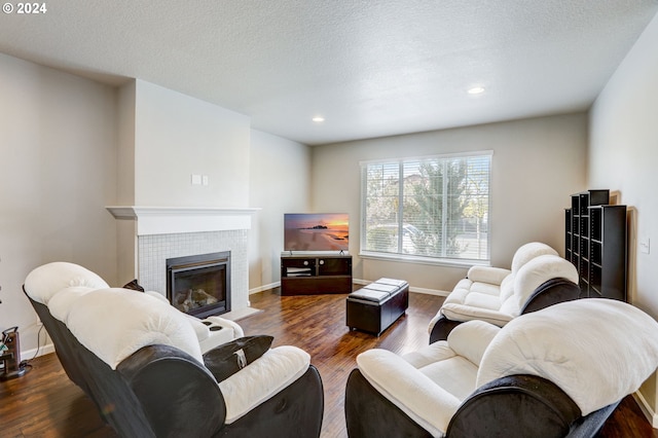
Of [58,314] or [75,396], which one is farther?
[75,396]

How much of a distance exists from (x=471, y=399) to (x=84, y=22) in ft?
10.4

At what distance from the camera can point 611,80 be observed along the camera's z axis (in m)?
3.05

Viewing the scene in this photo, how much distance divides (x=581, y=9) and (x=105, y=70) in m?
3.87

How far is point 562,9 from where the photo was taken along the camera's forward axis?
6.71ft

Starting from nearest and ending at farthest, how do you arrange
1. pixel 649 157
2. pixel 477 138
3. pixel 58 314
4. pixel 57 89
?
pixel 58 314, pixel 649 157, pixel 57 89, pixel 477 138

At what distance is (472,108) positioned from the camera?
402cm

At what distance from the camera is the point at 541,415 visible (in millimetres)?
859

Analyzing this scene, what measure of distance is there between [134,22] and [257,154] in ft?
9.86

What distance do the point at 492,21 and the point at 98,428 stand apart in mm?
3745

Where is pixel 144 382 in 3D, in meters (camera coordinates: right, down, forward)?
(-0.56, 0.49, 0.95)

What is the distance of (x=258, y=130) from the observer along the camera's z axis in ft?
16.9

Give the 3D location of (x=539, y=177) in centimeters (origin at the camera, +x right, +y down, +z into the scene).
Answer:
(294, -58, 441)

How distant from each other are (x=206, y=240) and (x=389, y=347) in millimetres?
2487

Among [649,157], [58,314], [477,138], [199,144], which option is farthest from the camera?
[477,138]

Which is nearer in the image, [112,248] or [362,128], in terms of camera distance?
[112,248]

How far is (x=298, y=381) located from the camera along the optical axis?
4.81ft

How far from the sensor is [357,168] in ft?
19.4

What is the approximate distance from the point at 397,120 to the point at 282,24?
2722 mm

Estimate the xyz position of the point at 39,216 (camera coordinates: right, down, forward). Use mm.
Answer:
(-2693, -24, 2938)

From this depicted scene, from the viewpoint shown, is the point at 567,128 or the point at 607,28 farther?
the point at 567,128

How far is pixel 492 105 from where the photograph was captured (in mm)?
3895

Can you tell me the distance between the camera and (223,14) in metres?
2.13
